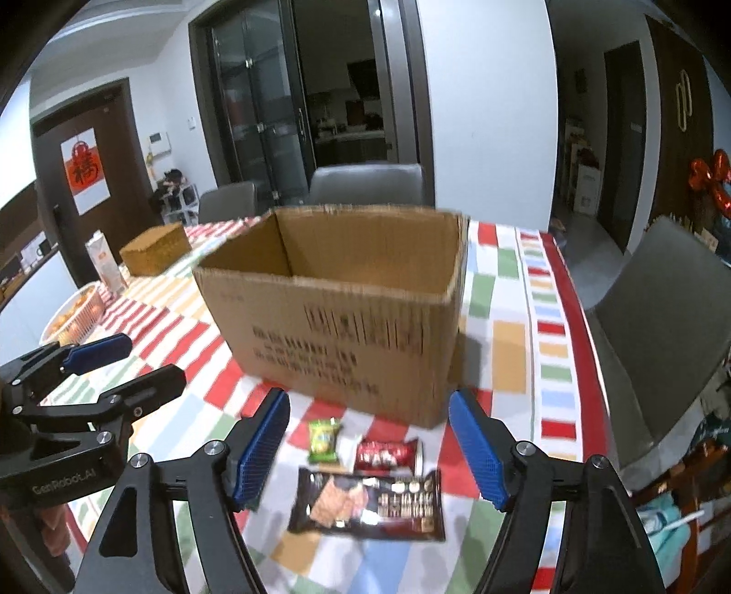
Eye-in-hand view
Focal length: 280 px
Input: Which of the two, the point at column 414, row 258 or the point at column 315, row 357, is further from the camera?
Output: The point at column 414, row 258 is the farther one.
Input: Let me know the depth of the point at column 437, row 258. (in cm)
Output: It's 28.8cm away.
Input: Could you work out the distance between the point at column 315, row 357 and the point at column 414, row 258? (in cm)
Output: Approximately 15.2cm.
